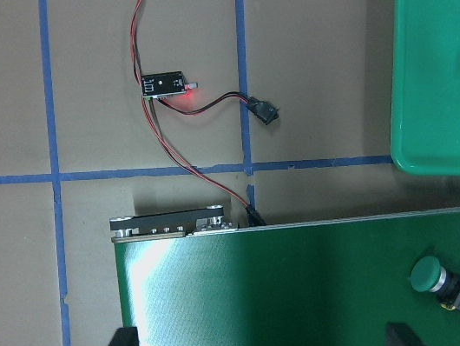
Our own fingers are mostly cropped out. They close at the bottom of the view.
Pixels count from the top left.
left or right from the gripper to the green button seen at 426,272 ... right
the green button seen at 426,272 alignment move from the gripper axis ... right 7.6 inches; down 2.2 inches
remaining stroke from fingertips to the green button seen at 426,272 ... 9.8 inches
